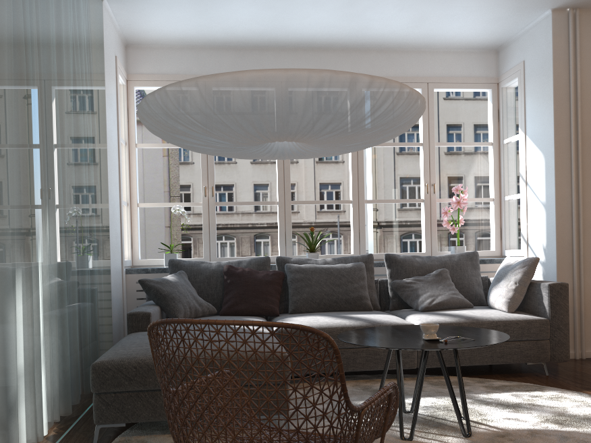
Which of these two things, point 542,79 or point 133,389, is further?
point 542,79

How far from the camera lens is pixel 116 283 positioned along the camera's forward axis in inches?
179

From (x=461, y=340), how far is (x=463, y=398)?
304mm

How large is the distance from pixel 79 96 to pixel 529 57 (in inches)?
146

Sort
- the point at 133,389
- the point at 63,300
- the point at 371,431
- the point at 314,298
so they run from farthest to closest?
the point at 314,298, the point at 63,300, the point at 133,389, the point at 371,431

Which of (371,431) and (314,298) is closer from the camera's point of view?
(371,431)

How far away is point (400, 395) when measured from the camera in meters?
2.80

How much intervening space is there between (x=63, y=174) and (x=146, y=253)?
197 ft

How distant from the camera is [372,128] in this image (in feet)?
9.36

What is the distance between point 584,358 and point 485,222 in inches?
1972

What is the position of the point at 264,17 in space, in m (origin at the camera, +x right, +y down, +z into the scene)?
(-0.25, -1.62, 4.88)

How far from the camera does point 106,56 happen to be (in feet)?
14.8

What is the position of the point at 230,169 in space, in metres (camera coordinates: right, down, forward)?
(-6.68, -5.30, 61.76)

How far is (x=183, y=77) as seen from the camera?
5.44m

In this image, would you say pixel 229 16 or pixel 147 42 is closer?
pixel 229 16

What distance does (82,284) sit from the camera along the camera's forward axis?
3509 millimetres

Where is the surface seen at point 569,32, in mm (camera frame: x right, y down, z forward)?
(2181, -1506, 4864)

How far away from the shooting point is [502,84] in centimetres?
570

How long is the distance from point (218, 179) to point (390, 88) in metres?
60.0

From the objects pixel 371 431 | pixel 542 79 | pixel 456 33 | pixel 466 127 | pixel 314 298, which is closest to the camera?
pixel 371 431

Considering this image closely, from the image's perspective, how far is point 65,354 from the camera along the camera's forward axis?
3.09m

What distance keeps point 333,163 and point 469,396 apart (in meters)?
56.4

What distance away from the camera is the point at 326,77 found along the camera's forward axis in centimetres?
246
